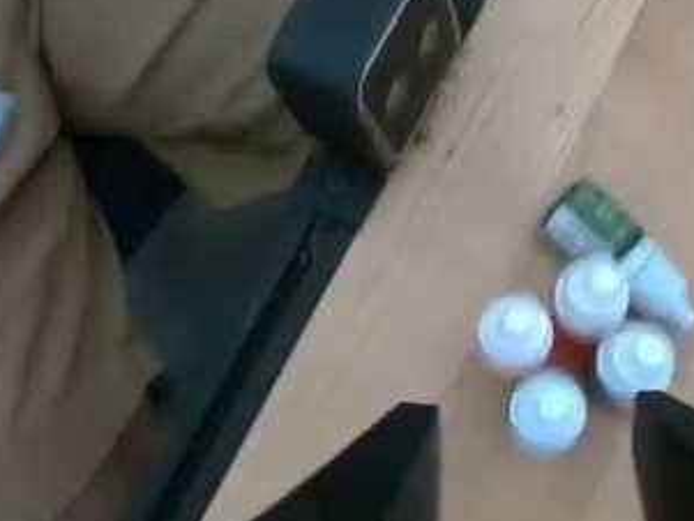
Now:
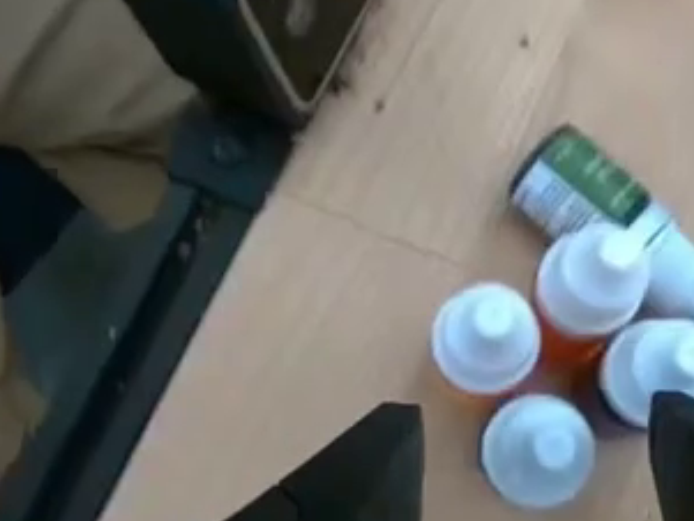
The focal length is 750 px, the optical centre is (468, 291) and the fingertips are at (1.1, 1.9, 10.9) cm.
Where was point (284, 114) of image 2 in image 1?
[380, 162]
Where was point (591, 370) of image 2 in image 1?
[591, 359]
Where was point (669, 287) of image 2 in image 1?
[655, 299]
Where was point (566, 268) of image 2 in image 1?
[569, 287]
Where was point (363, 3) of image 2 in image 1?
[440, 78]
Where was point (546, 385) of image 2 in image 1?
[559, 366]
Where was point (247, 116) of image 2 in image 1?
[352, 161]
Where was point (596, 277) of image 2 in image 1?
[591, 297]
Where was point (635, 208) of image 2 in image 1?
[630, 241]
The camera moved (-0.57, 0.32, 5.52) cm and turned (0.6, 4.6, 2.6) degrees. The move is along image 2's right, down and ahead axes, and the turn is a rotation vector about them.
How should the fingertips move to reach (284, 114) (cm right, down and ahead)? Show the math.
Same point in image 1: (380, 162)
Lens distortion: small
Without the rotation = (380, 162) rotated by (-0.6, -4.6, -2.6) degrees = (313, 174)
Shift in y = 174 - 114 = 60 px
Pixels from centre = 174 - 291 = -117 px
Depth = (focal length · move down - pixels from centre · move ahead) / shift = (750 · 0.32 - (-117) · 5.52) / 60 = (240 - (-645.84)) / 60 = 885.84 / 60 = 14.8 cm
Right of the camera = (x - centre x) · depth / focal length = (284 - 468) · 14.8 / 750 = -3.6 cm
Down from the camera = (y - centre y) · depth / focal length = (114 - 291) · 14.8 / 750 = -3.5 cm
Offset = (right, down, depth) - fingertips = (-3.6, -3.5, 14.8) - (1.1, 1.9, 10.9) = (-4.7, -5.4, 3.9) cm
Would the fingertips close on that exact spot? no
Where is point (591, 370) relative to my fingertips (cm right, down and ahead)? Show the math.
Same point in image 1: (591, 359)
Lens distortion: small
Without the rotation = (591, 359) rotated by (-0.6, -4.6, -2.6) degrees = (533, 362)
Shift in x = 533 - 591 = -58 px
Pixels from centre = 533 - 468 = 65 px
Depth = (focal length · move right - pixels from centre · move ahead) / shift = (750 · (-0.57) - 65 · 5.52) / (-58) = (-427.5 - 358.8) / (-58) = -786.3 / (-58) = 13.6 cm
Right of the camera = (x - centre x) · depth / focal length = (591 - 468) · 13.6 / 750 = 2.2 cm
Down from the camera = (y - centre y) · depth / focal length = (370 - 291) · 13.6 / 750 = 1.4 cm
Offset = (right, down, depth) - fingertips = (2.2, 1.4, 13.6) - (1.1, 1.9, 10.9) = (1.1, -0.5, 2.7) cm
Would the fingertips close on that exact spot? no
